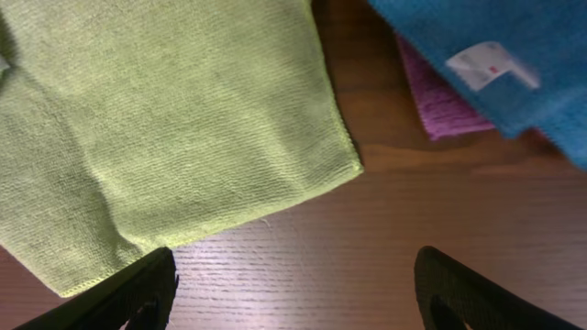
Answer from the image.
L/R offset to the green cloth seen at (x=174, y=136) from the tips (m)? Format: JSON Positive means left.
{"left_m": 0.068}

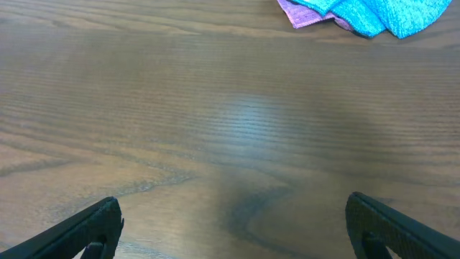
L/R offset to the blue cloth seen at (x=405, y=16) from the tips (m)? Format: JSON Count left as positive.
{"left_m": -0.195}

